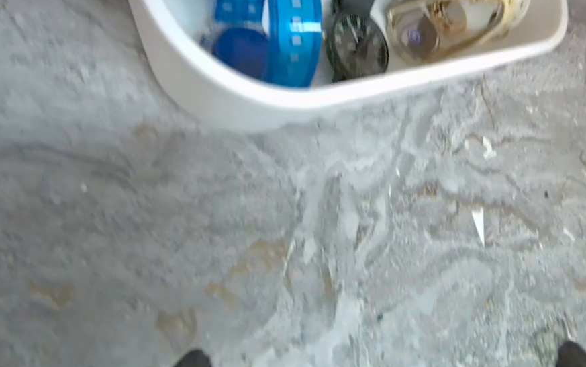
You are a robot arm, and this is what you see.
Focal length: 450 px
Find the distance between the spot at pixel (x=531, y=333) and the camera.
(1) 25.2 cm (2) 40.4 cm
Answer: 1
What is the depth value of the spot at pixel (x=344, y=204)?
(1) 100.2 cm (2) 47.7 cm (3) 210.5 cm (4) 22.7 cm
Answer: 4
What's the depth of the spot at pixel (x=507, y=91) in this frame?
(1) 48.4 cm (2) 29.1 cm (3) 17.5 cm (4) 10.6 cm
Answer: 2
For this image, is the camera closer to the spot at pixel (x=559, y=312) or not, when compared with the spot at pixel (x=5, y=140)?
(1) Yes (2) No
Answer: 2
